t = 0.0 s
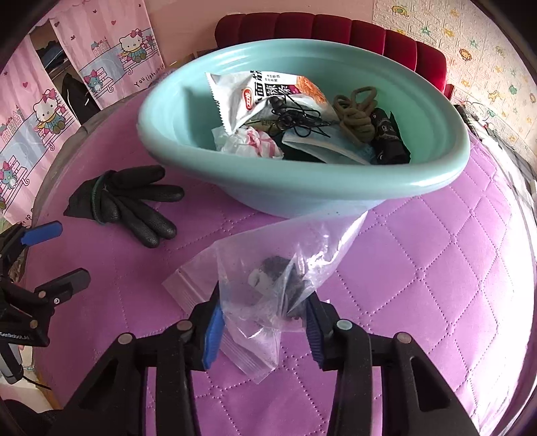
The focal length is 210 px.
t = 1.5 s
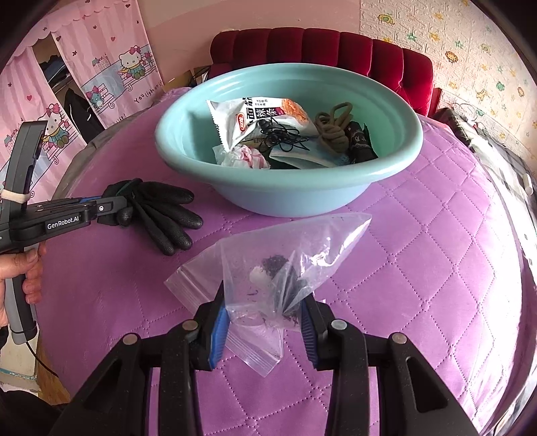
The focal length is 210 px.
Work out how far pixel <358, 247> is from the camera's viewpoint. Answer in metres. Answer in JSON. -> {"answer_m": 0.180}
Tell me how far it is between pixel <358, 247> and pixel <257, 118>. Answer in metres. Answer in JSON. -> {"answer_m": 0.175}
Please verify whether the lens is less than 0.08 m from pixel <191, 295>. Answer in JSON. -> {"answer": false}
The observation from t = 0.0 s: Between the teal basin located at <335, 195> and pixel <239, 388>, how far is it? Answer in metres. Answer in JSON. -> {"answer_m": 0.136}
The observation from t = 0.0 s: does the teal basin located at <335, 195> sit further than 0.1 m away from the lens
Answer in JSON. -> {"answer": false}
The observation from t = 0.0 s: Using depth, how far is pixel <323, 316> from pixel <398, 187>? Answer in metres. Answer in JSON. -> {"answer_m": 0.063}
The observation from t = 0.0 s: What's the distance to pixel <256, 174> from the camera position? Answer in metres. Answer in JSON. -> {"answer_m": 0.066}
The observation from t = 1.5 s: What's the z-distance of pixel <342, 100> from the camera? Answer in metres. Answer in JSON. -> {"answer_m": 0.231}
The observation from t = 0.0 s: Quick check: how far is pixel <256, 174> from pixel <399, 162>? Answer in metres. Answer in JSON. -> {"answer_m": 0.155}
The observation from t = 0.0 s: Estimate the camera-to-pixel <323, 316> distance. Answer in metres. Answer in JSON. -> {"answer_m": 0.085}
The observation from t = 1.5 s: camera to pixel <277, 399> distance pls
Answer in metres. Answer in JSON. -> {"answer_m": 0.123}
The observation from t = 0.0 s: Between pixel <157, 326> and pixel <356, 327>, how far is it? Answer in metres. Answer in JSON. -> {"answer_m": 0.144}
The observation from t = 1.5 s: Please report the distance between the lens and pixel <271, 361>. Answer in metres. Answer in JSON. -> {"answer_m": 0.134}
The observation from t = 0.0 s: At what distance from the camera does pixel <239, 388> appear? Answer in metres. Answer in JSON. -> {"answer_m": 0.113}
